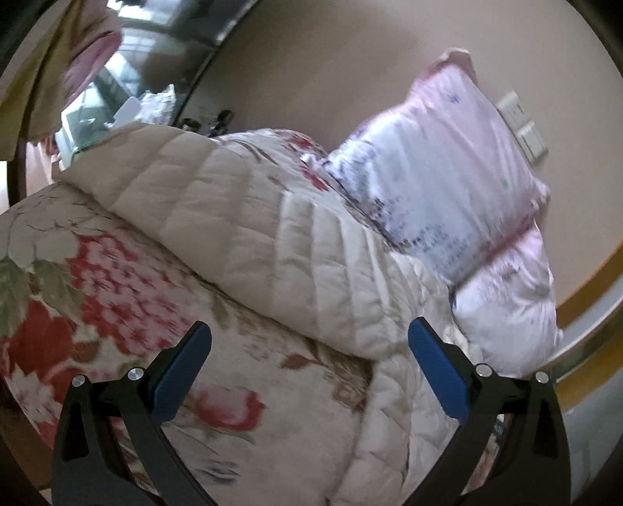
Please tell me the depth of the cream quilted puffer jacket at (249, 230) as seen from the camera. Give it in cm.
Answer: Estimated at 20.9 centimetres.
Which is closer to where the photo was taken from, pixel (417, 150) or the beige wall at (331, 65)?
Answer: Looks like pixel (417, 150).
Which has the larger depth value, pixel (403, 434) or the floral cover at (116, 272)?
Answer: That would be pixel (403, 434).
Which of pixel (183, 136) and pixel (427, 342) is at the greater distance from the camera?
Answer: Pixel (183, 136) is further.
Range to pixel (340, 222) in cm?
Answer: Looks like 29.8 centimetres.
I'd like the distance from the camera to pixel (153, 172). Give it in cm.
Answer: Pixel (153, 172) sits about 15.8 centimetres away.
